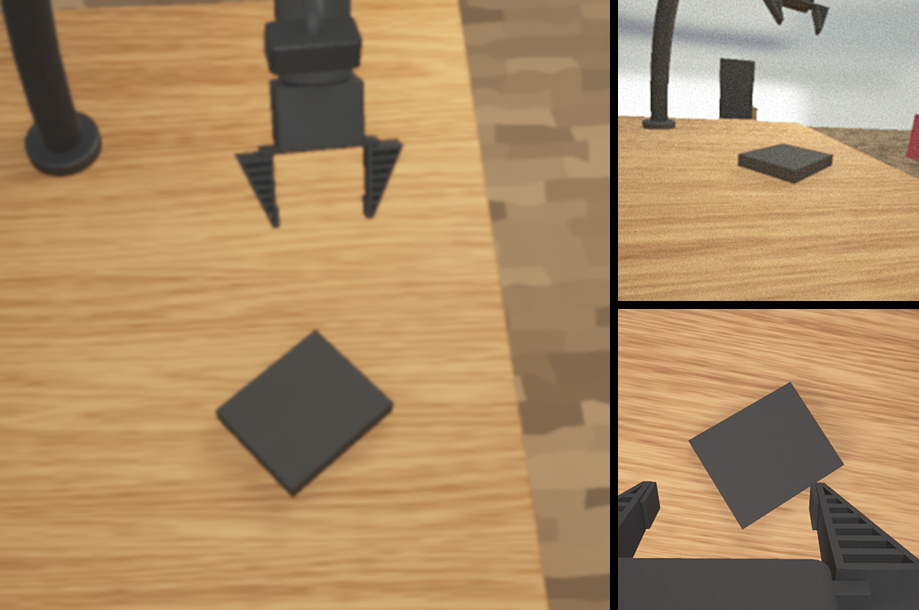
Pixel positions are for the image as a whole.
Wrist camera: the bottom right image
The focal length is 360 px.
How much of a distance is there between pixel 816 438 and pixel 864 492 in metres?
0.090

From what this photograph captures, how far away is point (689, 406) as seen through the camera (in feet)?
1.412

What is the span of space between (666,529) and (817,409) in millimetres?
227

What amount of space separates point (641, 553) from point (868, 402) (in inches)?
12.71

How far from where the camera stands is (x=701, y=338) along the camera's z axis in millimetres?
445

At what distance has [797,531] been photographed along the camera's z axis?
1.367 ft

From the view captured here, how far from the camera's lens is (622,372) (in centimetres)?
43.0

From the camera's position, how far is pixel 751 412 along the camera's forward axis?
16.20 inches

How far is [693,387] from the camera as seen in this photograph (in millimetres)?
434

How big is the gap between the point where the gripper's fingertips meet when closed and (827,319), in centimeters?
36.2

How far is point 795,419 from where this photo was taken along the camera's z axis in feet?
1.359

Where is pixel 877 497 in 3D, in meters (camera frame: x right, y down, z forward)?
(0.132, 0.046, 0.430)

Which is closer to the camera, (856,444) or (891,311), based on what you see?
(856,444)

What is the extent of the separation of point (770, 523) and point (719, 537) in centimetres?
6.0

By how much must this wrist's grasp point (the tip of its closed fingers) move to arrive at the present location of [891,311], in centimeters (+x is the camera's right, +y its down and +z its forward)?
(17.9, -21.2, 29.7)

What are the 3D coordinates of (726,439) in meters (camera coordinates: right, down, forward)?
(-0.048, -0.022, 0.404)

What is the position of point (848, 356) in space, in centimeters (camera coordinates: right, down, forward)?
(10.2, -13.1, 45.6)

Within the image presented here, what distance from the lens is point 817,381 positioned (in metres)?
0.448

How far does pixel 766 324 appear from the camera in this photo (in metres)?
0.454

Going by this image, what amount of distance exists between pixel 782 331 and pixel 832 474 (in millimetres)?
191

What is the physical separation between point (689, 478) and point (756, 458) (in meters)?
0.082
